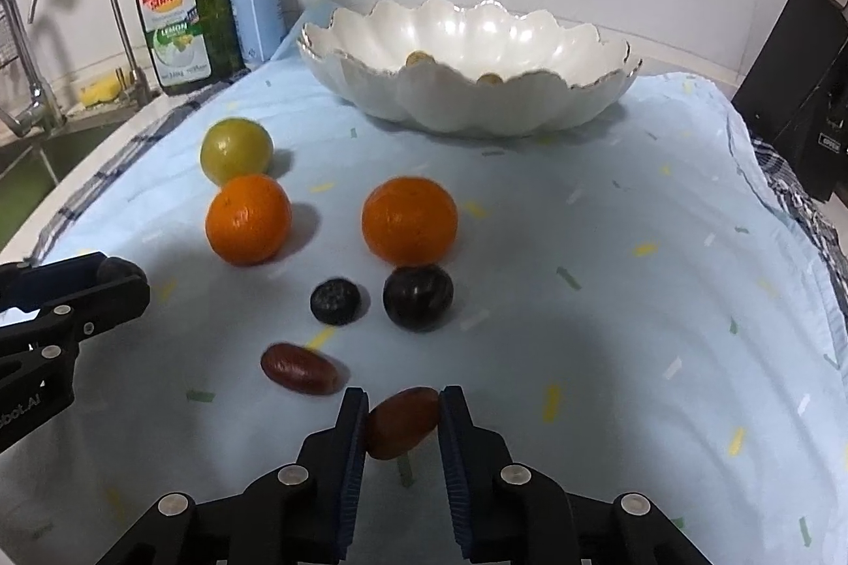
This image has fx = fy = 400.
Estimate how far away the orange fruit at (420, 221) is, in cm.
18.3
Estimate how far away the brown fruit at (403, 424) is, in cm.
12.4
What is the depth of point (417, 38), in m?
0.38
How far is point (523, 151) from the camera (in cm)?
25.6
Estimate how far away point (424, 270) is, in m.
0.16
